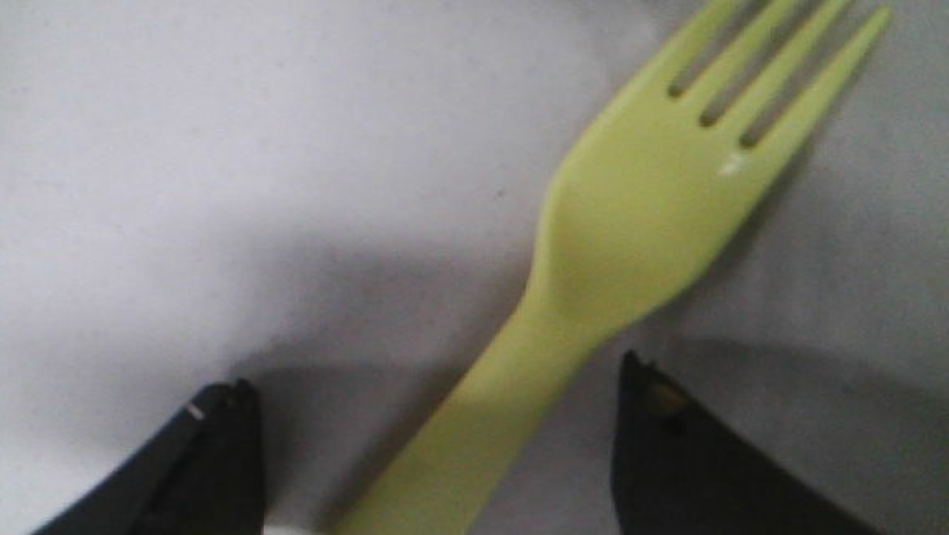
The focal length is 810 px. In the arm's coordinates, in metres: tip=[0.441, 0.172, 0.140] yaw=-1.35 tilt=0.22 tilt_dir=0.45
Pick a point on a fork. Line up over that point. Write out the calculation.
Fork: at (659, 182)
Where the gripper would land: (441, 427)
Offset right in the picture ≈ 0.032 m
Offset up in the picture ≈ 0.036 m
Picture right, in the arm's axes = (cos(yaw), sin(yaw)) = (cos(-1.35), sin(-1.35)) = (0.219, -0.976)
Picture up, in the arm's axes = (-sin(yaw), cos(yaw)) = (0.976, 0.219)
Move = offset right · picture right + offset up · picture up = 0.032 · (0.219, -0.976) + 0.036 · (0.976, 0.219) = (0.042, -0.023) m
New position = tip + move = (0.441, 0.172) + (0.042, -0.023) = (0.483, 0.149) m
Distance to move = √(0.042² + (-0.023)²) = 0.048 m
Lined up before moving (within 0.02 m)? 0.048 ≥ 0.02, so no
